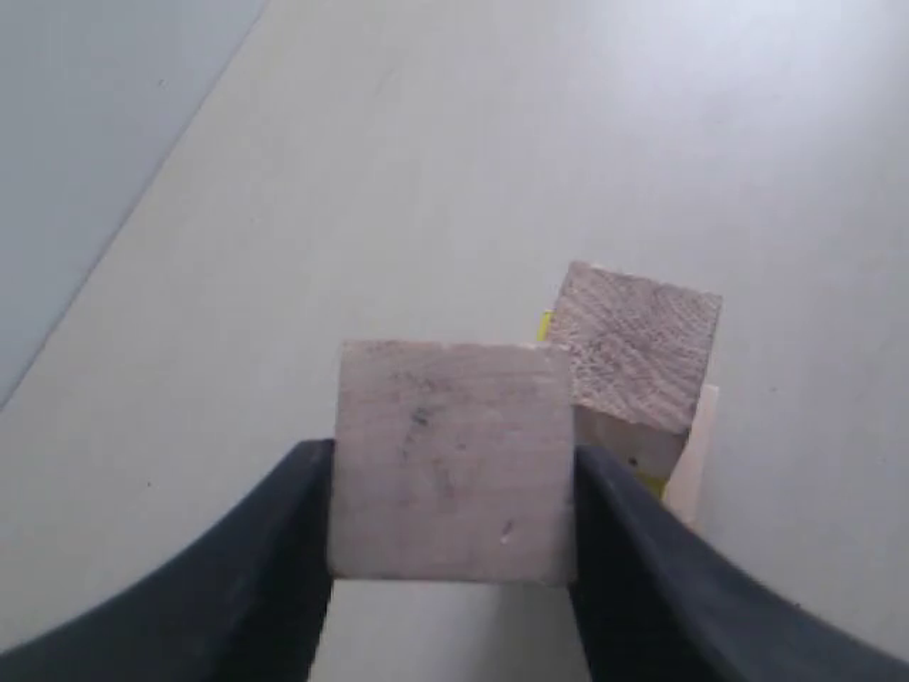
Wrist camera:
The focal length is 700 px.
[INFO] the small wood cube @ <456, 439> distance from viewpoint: 4.4 inches
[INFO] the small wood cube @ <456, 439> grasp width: 1.5 inches
